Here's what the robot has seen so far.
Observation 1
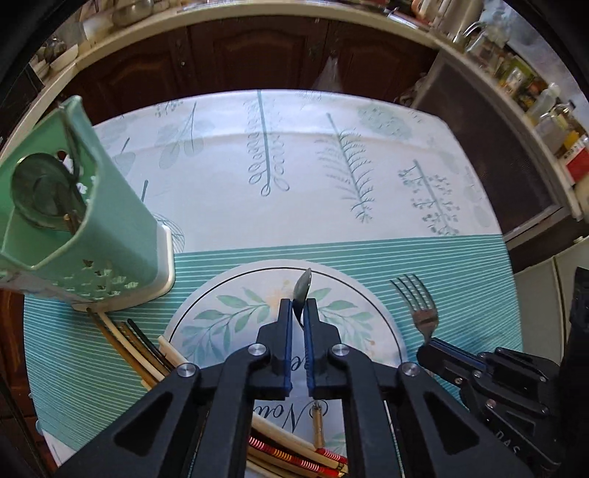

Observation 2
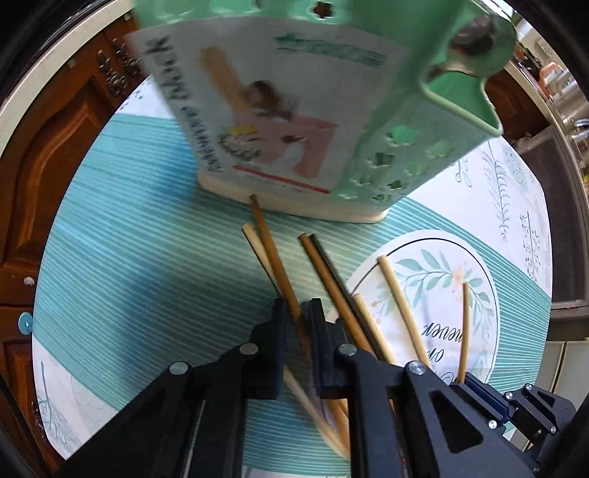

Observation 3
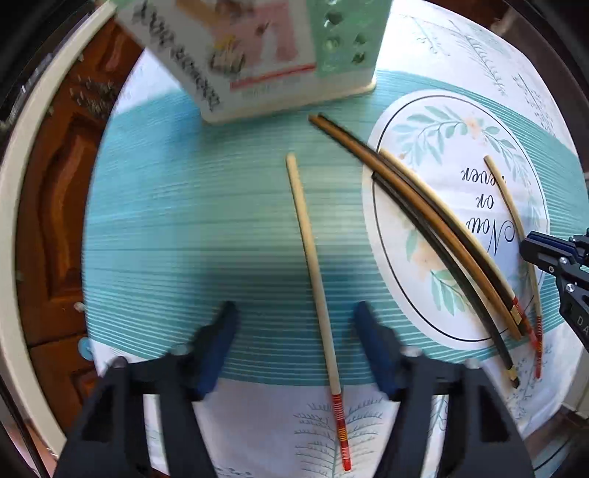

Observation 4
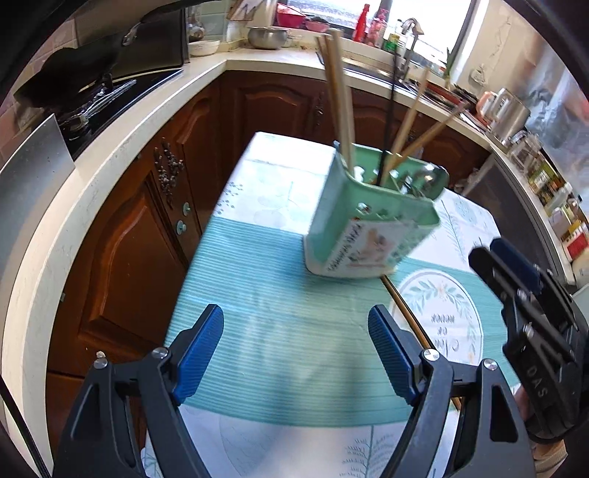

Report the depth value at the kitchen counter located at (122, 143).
20.8 cm
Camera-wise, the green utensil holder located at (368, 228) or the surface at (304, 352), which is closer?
the green utensil holder located at (368, 228)
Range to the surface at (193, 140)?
49.8 cm
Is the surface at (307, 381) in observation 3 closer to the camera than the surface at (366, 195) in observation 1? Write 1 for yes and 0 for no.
1
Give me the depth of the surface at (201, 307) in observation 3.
12.8 cm
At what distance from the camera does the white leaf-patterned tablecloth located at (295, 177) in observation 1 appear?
20.8 cm
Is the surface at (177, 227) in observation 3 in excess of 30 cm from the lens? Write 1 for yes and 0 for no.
0
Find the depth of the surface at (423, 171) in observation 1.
23.6 cm
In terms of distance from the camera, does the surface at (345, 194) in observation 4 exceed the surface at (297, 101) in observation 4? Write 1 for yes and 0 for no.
0
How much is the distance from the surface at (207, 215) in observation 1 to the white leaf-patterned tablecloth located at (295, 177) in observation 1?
8.9 cm
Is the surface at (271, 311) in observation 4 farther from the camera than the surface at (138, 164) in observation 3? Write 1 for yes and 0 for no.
1
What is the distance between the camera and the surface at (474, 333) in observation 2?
14.4 cm
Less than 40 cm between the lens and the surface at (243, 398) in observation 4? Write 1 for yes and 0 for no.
1
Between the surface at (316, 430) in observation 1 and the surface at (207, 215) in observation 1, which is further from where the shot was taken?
the surface at (207, 215) in observation 1
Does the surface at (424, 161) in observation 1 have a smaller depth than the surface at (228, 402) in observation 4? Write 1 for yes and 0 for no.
0
